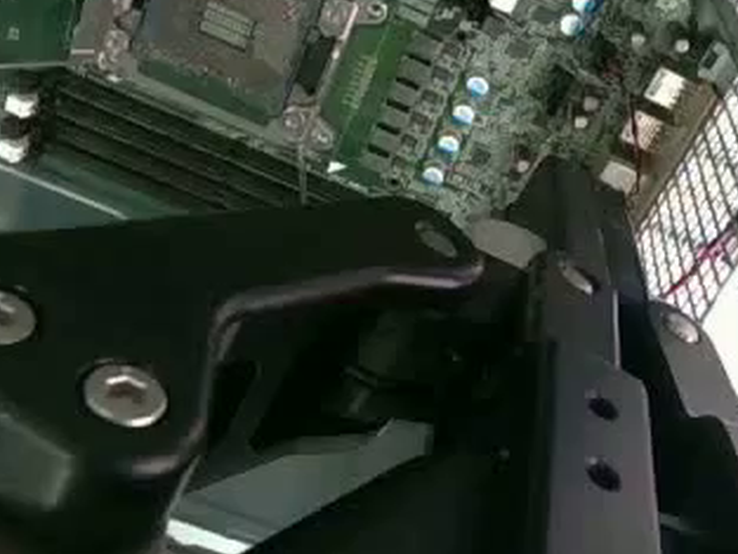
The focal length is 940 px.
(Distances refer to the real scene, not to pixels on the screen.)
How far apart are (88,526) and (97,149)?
335 mm

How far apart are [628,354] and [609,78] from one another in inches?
9.40

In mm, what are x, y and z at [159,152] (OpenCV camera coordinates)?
(-81, -50, 384)

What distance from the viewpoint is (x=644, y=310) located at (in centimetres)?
12.7

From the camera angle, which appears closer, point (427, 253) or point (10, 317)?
point (10, 317)

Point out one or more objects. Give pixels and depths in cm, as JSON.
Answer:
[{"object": "green motherboard", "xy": [463, 8], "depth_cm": 33.3}]

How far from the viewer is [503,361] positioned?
0.106 m

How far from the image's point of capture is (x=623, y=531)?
75 millimetres

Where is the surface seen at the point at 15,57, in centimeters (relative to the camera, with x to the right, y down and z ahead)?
(-13.3, -8.4, 37.5)

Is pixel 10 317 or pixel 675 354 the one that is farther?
pixel 675 354

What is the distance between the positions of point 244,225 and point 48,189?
1.036ft

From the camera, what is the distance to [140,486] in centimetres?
7.0

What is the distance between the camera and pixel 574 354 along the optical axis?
97mm

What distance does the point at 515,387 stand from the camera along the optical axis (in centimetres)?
9.7

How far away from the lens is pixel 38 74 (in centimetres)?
37.0

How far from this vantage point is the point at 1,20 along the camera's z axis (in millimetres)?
367

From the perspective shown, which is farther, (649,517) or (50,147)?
(50,147)
